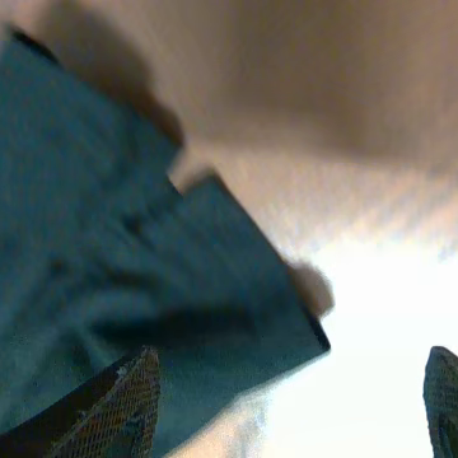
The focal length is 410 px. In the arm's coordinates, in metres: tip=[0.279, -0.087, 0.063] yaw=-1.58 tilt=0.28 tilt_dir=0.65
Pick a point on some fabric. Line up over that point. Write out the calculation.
Fabric: at (64, 265)
Going straight down, the gripper lands at: (325, 273)
Error right in the image ≈ -0.122 m
Error up in the image ≈ -0.003 m
Image right, in the arm's axes = (cos(yaw), sin(yaw)) = (cos(-1.58), sin(-1.58)) = (-0.009, -1.000)
Image up, in the arm's axes = (-sin(yaw), cos(yaw)) = (1.000, -0.009)
Move = error right × image right + error up × image up = -0.122 × (-0.009, -1.000) + (-0.003) × (1.000, -0.009) = (-0.002, 0.122) m
Target = tip + move = (0.279, -0.087) + (-0.002, 0.122) = (0.277, 0.035) m
Length of the move = √((-0.002)² + 0.122²) = 0.122 m
Lined up before the move (within 0.02 m)? 0.122 ≥ 0.02, so no
